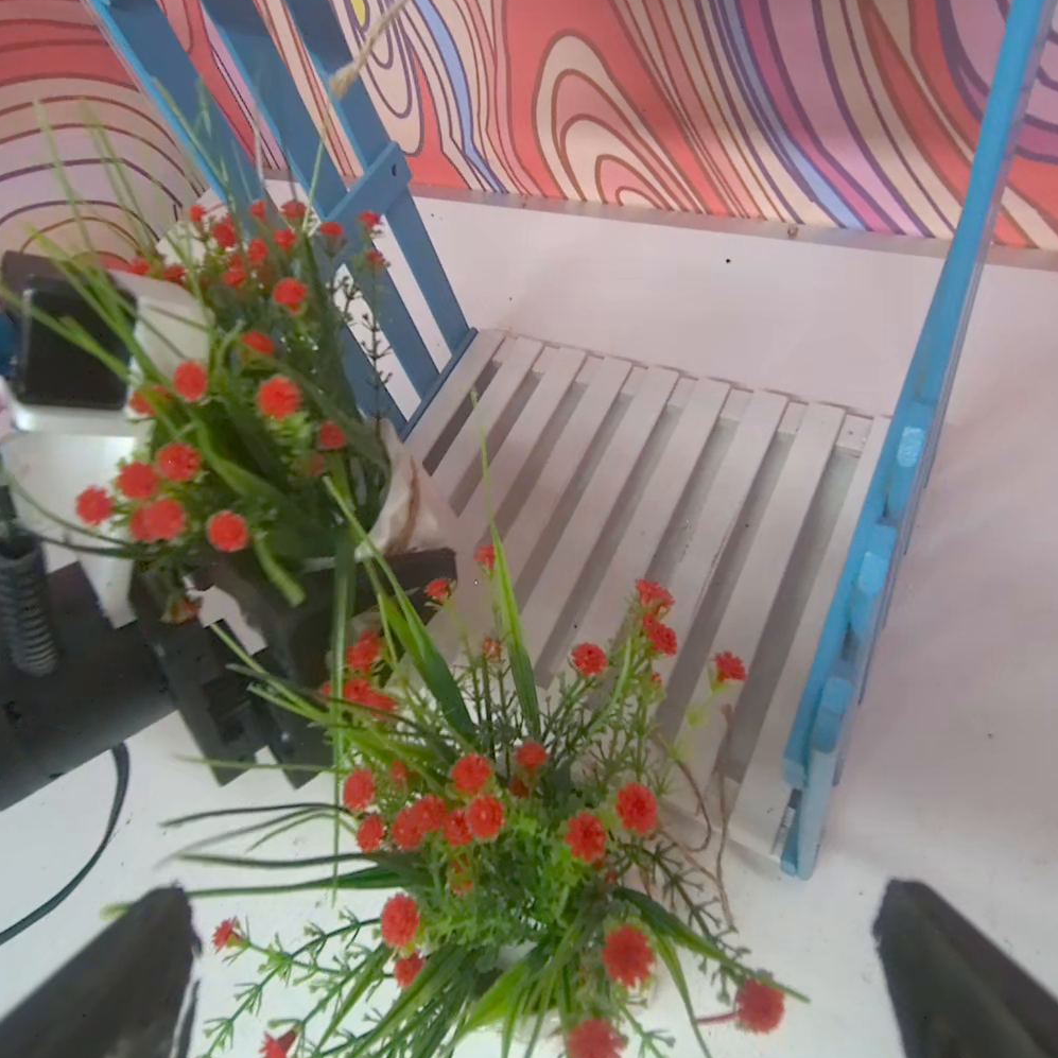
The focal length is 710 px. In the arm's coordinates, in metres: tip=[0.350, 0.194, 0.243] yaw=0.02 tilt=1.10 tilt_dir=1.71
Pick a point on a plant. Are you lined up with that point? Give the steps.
Plant: pixel (515, 879)
Spot straight below the gripper: (618, 975)
Offset right in the picture ≈ -0.030 m
Offset up in the picture ≈ 0.024 m
Picture right, in the arm's axes = (cos(yaw), sin(yaw)) = (cos(0.02), sin(0.02)) = (1.000, 0.020)
Picture up, in the arm's axes = (-sin(yaw), cos(yaw)) = (-0.020, 1.000)
Move = offset right × picture right + offset up × picture up = -0.030 × (1.000, 0.020) + 0.024 × (-0.020, 1.000) = (-0.030, 0.023) m
New position = tip + move = (0.350, 0.194) + (-0.030, 0.023) = (0.320, 0.217) m
Distance to move = √((-0.030)² + 0.023²) = 0.038 m
Lined up (within 0.02 m)? 0.038 ≥ 0.02, so no
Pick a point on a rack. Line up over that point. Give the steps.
Rack: pixel (727, 489)
Spot straight below the gripper: (618, 975)
Offset right in the picture ≈ 0.048 m
Offset up in the picture ≈ 0.230 m
Picture right, in the arm's axes = (cos(yaw), sin(yaw)) = (cos(0.02), sin(0.02)) = (1.000, 0.020)
Picture up, in the arm's axes = (-sin(yaw), cos(yaw)) = (-0.020, 1.000)
Move = offset right × picture right + offset up × picture up = 0.048 × (1.000, 0.020) + 0.230 × (-0.020, 1.000) = (0.043, 0.231) m
New position = tip + move = (0.350, 0.194) + (0.043, 0.231) = (0.393, 0.425) m
Distance to move = √(0.043² + 0.231²) = 0.235 m
Lined up before moving (within 0.02 m)? 0.235 ≥ 0.02, so no
